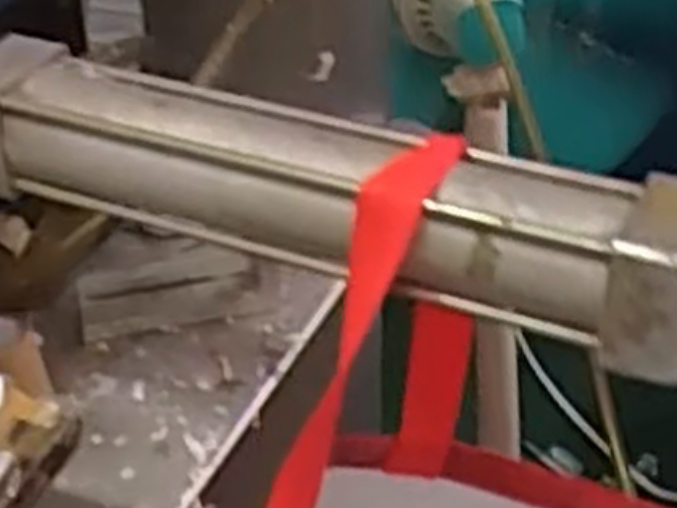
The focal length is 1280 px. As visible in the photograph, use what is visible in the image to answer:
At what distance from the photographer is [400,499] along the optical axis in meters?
0.595

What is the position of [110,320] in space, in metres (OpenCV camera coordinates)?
(-0.113, 0.033, 0.636)

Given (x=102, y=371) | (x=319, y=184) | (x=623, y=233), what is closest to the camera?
(x=623, y=233)

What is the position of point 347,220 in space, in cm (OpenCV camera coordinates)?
(0.3, -1.2, 44.0)

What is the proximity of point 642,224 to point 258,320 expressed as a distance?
27.8 cm

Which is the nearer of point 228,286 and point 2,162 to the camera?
point 2,162

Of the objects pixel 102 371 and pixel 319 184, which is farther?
pixel 102 371

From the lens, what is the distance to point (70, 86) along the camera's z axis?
19.51 inches

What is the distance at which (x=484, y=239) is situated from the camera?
1.377ft

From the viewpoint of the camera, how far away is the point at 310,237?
0.452 metres

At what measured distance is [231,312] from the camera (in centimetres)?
64.4

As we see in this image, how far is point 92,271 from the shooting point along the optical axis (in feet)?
2.189

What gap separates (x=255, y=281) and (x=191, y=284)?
33 millimetres

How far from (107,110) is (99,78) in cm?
2.9

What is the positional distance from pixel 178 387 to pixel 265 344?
0.050 metres

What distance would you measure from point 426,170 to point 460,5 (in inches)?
20.28

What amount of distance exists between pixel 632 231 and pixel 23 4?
271mm

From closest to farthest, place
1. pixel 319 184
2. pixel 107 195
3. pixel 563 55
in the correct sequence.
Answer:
pixel 319 184 < pixel 107 195 < pixel 563 55

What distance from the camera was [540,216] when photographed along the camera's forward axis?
1.357 feet

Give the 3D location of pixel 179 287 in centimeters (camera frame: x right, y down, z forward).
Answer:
(-8.1, 1.7, 65.3)

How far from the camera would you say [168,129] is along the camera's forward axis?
1.534 feet

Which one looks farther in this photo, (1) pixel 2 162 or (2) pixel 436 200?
(1) pixel 2 162

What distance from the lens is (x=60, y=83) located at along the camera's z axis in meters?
0.493
